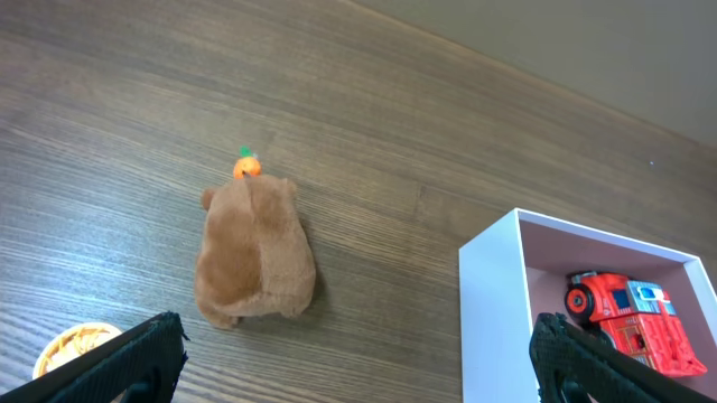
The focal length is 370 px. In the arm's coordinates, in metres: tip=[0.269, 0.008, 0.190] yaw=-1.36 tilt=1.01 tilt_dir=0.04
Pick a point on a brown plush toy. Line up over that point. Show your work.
Brown plush toy: pixel (254, 278)
Going straight down, the gripper lands at: (282, 385)
Gap right in the picture: about -0.031 m
Gap up in the picture: about 0.053 m
Picture right, in the arm's axes = (cos(yaw), sin(yaw)) = (cos(-1.36), sin(-1.36)) = (0.209, -0.978)
Picture up, in the arm's axes = (-sin(yaw), cos(yaw)) = (0.978, 0.209)
Move = gap right * picture right + gap up * picture up = -0.031 * (0.209, -0.978) + 0.053 * (0.978, 0.209) = (0.045, 0.041) m
Goal = tip + move = (0.269, 0.008) + (0.045, 0.041) = (0.314, 0.049) m
Length of the move = sqrt(0.045^2 + 0.041^2) = 0.061 m
Lined up before the move (within 0.02 m)? 0.061 >= 0.02, so no
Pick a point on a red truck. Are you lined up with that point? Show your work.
Red truck: pixel (618, 307)
Going straight down, the gripper lands at: (282, 385)
Gap right in the picture: about 0.282 m
Gap up in the picture: about 0.065 m
Picture right, in the arm's axes = (cos(yaw), sin(yaw)) = (cos(-1.36), sin(-1.36)) = (0.209, -0.978)
Picture up, in the arm's axes = (-sin(yaw), cos(yaw)) = (0.978, 0.209)
Move = gap right * picture right + gap up * picture up = 0.282 * (0.209, -0.978) + 0.065 * (0.978, 0.209) = (0.123, -0.262) m
Goal = tip + move = (0.269, 0.008) + (0.123, -0.262) = (0.392, -0.254) m
Length of the move = sqrt(0.123^2 + (-0.262)^2) = 0.289 m
Lined up (within 0.02 m)? 0.289 >= 0.02, so no
